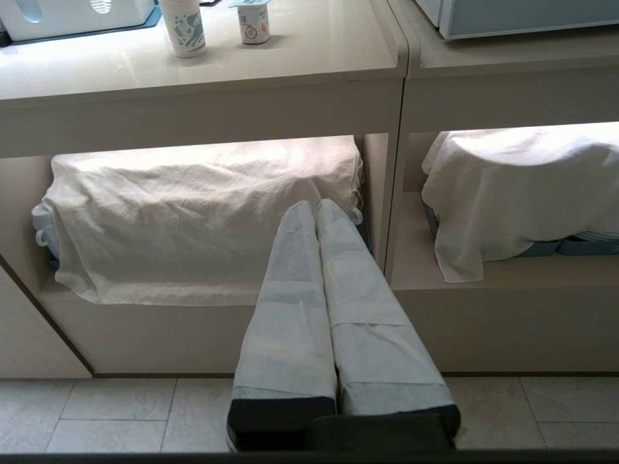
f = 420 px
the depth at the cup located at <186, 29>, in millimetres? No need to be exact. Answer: 645 mm
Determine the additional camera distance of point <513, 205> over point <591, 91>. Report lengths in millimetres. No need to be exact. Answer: 269 mm
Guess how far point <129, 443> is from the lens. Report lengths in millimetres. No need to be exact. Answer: 1106 mm
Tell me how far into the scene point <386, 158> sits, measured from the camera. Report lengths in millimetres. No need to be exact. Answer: 707 mm
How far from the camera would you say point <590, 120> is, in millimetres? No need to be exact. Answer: 652 mm
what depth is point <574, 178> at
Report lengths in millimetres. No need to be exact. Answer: 857 mm
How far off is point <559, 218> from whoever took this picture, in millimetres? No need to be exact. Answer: 906 mm
